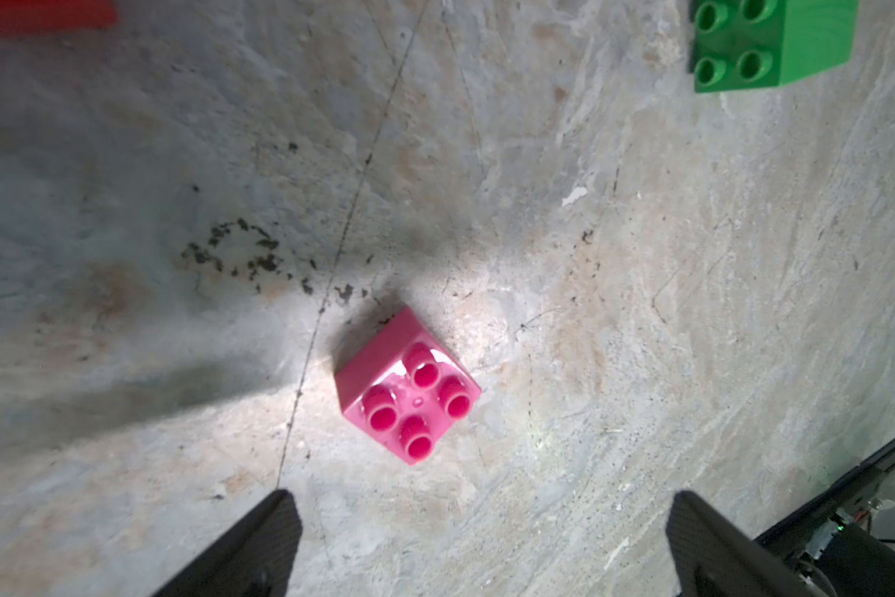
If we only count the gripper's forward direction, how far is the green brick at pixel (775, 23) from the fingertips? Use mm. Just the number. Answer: 83
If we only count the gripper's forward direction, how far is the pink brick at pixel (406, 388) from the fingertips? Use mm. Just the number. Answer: 28
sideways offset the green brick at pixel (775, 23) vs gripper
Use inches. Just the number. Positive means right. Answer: 3.7
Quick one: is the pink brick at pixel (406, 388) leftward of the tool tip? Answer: yes
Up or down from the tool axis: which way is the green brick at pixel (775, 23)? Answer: up
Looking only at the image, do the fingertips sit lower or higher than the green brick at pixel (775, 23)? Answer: lower
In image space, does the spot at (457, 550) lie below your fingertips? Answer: yes
